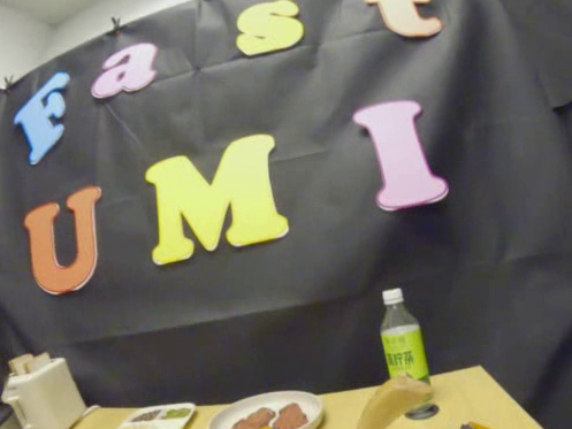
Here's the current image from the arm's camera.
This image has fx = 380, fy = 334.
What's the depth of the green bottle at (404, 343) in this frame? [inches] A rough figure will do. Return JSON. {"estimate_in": 19}
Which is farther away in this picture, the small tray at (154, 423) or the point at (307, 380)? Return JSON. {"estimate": "point at (307, 380)"}
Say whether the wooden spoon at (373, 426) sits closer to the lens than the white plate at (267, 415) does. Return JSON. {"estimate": true}
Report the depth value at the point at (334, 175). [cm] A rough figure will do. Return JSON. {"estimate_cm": 83}
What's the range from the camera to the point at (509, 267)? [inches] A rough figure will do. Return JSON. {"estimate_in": 28}
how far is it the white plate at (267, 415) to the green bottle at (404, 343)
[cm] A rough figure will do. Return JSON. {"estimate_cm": 29}
